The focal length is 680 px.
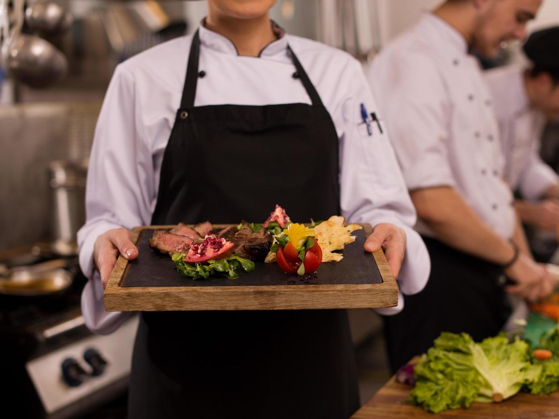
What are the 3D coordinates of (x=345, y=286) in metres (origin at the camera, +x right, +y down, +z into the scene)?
(0.10, 0.12, 1.08)

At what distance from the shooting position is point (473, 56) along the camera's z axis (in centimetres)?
241

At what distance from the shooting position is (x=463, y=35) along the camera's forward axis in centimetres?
227

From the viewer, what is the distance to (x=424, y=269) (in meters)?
1.49

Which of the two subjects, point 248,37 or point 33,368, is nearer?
point 248,37

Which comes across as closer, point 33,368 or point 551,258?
point 33,368

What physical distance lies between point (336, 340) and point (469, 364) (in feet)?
0.97

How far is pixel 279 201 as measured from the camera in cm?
146

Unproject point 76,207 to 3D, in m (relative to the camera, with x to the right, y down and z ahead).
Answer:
(-0.91, -0.01, 3.02)

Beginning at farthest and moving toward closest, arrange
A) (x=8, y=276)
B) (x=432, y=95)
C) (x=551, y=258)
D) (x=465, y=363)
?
(x=551, y=258) > (x=8, y=276) > (x=432, y=95) > (x=465, y=363)

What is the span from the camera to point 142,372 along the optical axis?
4.93ft

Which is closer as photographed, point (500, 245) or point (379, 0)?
point (500, 245)

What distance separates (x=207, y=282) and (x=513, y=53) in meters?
5.12

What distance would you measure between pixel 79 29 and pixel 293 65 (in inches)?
111

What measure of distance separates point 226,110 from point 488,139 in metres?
1.15

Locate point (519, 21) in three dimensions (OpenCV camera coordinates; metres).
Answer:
(0.81, -0.63, 2.27)

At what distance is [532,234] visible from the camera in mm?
4436

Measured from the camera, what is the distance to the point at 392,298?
1075 millimetres

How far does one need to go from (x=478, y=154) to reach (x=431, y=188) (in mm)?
269

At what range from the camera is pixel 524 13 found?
2.24 meters

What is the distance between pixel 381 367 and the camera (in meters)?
4.08

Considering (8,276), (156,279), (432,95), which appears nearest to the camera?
(156,279)

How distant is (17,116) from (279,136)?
80.0 inches
